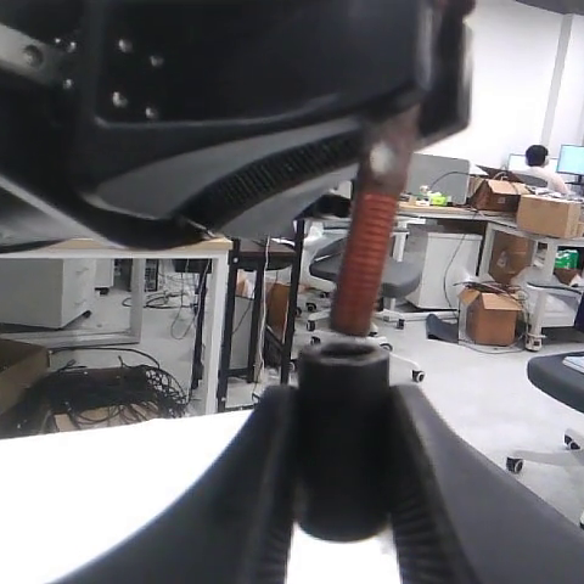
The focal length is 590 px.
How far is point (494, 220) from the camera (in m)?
3.599
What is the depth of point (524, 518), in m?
0.074
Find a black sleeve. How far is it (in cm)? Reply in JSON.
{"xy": [341, 408], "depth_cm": 10.5}
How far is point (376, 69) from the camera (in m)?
0.108
